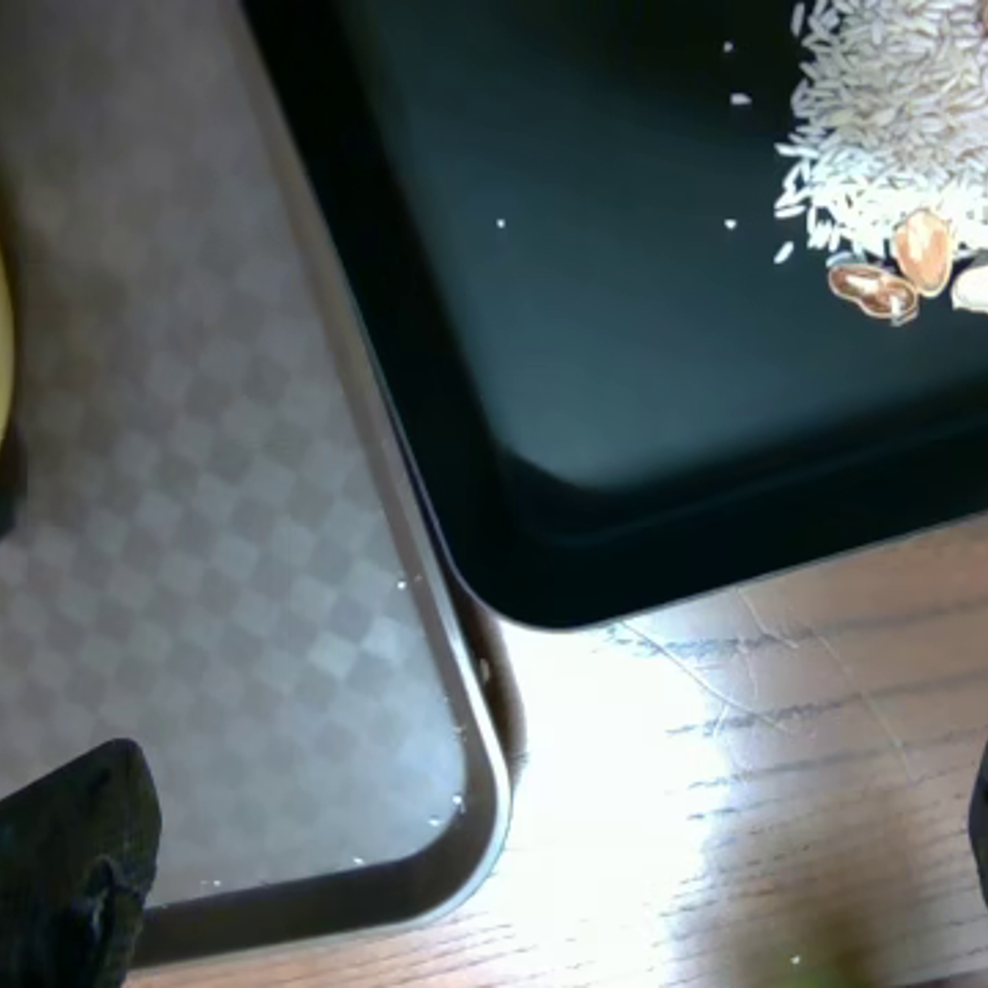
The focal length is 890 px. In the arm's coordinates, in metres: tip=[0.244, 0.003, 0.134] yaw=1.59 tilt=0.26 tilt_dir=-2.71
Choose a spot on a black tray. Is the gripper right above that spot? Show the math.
Black tray: pixel (679, 429)
Where the gripper would land: (608, 519)
Offset right in the image ≈ 0.017 m
Offset up in the image ≈ 0.024 m
Image right, in the arm's axes = (cos(yaw), sin(yaw)) = (cos(1.59), sin(1.59)) = (-0.019, 1.000)
Image up, in the arm's axes = (-sin(yaw), cos(yaw)) = (-1.000, -0.019)
Move = offset right · image right + offset up · image up = 0.017 · (-0.019, 1.000) + 0.024 · (-1.000, -0.019) = (-0.024, 0.017) m
Goal = tip + move = (0.244, 0.003) + (-0.024, 0.017) = (0.220, 0.020) m
Distance to move = √((-0.024)² + 0.017²) = 0.029 m
Lined up (within 0.02 m)? 0.029 ≥ 0.02, so no
